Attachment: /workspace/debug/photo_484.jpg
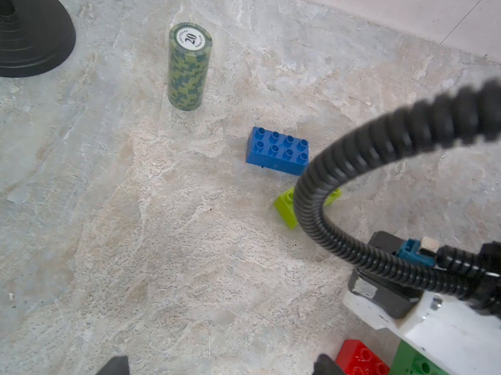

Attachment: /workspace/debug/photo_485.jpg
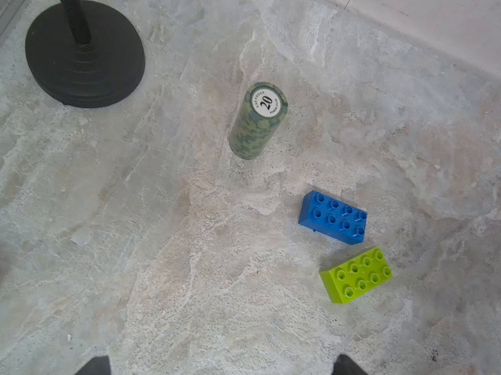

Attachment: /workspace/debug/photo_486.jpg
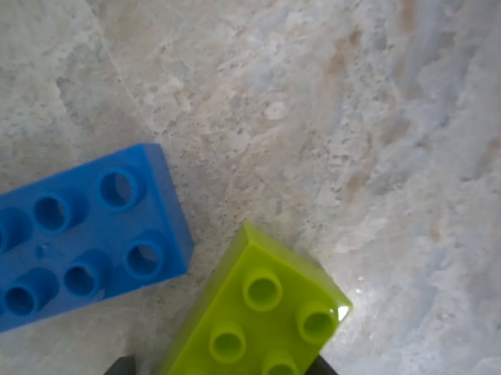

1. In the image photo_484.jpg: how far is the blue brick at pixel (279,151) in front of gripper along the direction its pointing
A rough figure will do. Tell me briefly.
Around 21cm to go.
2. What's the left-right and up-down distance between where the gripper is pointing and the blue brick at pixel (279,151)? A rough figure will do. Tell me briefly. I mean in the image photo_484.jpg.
Go 6cm to the right and 1cm up.
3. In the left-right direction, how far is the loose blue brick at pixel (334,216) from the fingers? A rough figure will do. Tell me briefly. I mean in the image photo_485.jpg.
11cm to the right, approximately.
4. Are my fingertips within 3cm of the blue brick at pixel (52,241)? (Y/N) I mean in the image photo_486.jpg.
N
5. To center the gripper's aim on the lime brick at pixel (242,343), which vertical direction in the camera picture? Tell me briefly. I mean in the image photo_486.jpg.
Head up to aim at the lime brick at pixel (242,343).
